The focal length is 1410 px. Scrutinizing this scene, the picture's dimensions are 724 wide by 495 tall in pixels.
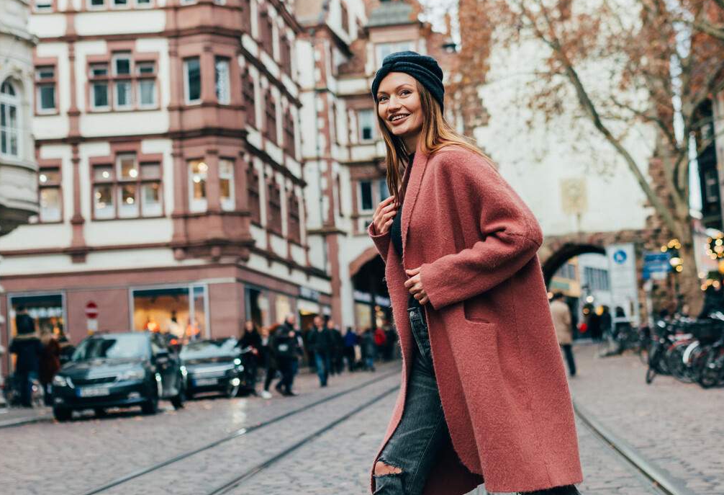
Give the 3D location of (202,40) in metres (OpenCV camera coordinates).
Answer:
(-5.07, -6.58, 45.00)

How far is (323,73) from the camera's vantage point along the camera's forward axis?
2511 inches

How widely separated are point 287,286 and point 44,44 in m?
13.3

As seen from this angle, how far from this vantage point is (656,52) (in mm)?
34750

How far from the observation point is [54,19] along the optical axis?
4589 cm

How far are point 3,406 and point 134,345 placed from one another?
5.24 meters

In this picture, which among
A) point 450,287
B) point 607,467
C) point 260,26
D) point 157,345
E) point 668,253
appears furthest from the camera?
point 260,26

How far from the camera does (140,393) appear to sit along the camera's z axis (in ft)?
75.0

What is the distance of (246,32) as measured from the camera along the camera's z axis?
47.3m

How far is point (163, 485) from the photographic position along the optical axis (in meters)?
10.9

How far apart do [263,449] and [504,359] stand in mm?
9950

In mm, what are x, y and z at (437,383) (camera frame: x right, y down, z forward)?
(233, 420, 4364)

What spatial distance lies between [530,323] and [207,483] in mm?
6977

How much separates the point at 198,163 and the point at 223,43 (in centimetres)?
405

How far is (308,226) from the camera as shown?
61818 mm

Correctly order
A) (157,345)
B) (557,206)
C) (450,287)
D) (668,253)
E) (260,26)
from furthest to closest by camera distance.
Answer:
(557,206)
(260,26)
(668,253)
(157,345)
(450,287)

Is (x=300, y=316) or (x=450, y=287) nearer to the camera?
(x=450, y=287)

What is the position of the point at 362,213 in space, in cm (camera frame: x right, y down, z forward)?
(2, -158, 6569)

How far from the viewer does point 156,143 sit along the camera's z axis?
45.2 metres

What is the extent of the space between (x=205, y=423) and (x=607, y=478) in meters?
10.5

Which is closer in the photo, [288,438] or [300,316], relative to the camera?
[288,438]

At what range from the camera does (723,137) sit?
67.9 meters
